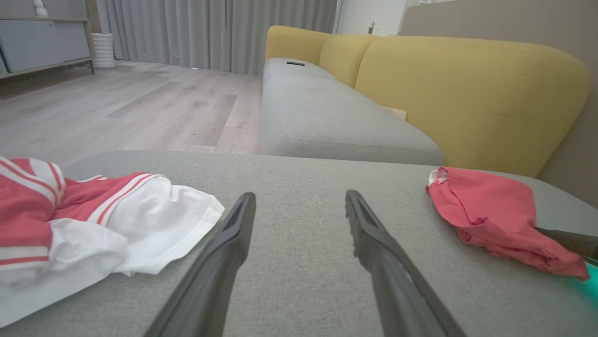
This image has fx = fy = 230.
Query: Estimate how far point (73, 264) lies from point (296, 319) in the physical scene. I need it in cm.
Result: 17.5 cm
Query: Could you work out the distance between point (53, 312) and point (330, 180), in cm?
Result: 32.9 cm
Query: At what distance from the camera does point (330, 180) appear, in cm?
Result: 36.7 cm
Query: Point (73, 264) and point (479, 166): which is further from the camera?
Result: point (479, 166)
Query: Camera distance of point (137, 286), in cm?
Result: 18.4 cm
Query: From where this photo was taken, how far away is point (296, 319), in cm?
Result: 18.1 cm
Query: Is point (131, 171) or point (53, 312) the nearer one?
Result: point (53, 312)
